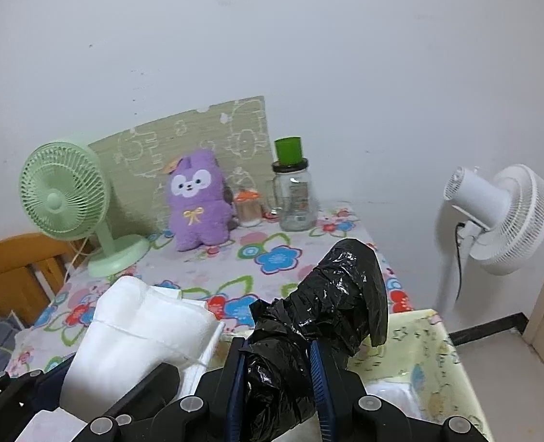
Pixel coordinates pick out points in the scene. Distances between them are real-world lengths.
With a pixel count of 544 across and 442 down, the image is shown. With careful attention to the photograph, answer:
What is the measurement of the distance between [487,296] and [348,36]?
1.00 metres

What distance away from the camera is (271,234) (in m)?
0.62

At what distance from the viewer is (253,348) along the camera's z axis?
4.14 inches

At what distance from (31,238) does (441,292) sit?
1349 millimetres

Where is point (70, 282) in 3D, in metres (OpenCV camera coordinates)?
(-0.499, 0.127, 0.600)

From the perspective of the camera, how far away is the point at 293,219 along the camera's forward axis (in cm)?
60.2

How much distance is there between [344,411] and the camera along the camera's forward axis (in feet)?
0.22

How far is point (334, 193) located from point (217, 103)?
357 mm

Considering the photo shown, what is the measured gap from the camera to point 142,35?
55.8cm

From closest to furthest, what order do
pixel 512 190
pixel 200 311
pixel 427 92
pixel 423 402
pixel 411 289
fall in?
1. pixel 200 311
2. pixel 423 402
3. pixel 512 190
4. pixel 427 92
5. pixel 411 289

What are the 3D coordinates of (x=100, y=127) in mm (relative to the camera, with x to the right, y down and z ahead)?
(-429, -255, 642)

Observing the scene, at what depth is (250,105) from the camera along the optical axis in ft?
2.13

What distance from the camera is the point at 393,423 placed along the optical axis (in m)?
0.06

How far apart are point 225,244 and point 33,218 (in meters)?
0.44

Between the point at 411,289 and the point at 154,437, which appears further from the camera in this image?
the point at 411,289

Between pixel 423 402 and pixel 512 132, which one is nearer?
pixel 423 402

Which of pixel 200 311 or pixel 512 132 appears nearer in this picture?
pixel 200 311

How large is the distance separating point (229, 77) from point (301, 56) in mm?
167

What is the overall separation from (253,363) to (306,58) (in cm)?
66.8

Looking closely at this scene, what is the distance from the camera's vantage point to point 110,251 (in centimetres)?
63.5

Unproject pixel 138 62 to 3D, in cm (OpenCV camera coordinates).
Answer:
(-31.2, -39.0, 58.7)

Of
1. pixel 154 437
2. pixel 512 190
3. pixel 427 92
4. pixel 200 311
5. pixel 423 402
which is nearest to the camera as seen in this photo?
pixel 154 437

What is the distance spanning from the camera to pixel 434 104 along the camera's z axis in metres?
0.64
